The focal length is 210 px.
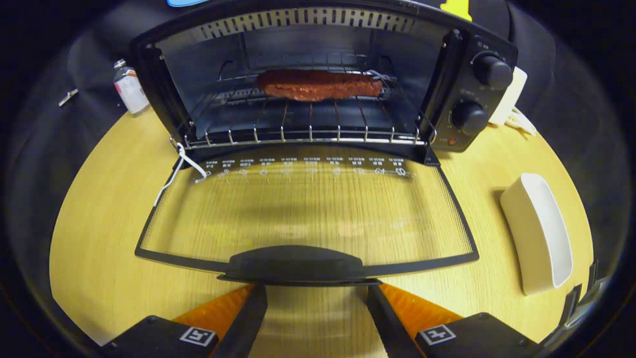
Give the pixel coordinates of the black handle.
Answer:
(292, 263)

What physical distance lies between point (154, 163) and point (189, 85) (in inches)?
5.49

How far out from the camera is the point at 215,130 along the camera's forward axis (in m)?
0.232

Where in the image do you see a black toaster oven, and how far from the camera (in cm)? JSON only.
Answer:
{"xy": [466, 87], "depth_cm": 13.8}

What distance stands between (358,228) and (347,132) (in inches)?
4.11

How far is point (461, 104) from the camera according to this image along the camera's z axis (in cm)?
15.5

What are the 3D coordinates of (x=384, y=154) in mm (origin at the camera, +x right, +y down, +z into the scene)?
(73, -32, 227)

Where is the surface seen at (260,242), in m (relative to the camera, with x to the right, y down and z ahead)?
(-0.048, 0.059, 0.165)

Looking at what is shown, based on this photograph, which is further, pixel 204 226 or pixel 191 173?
pixel 191 173

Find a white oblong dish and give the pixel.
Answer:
(537, 233)

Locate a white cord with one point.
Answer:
(193,164)

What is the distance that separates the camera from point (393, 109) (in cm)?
24.7

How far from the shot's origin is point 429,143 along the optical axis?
0.202 m

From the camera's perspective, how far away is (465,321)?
0.186 feet

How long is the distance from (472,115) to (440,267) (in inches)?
6.23

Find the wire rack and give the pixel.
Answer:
(310, 126)

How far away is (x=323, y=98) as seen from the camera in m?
0.184

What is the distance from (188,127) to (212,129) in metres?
0.040

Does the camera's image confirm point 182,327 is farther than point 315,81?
No

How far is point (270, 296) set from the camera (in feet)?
0.449

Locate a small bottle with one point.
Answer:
[130, 88]

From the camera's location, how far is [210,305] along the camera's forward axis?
92 millimetres

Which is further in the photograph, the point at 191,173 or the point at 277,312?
the point at 191,173
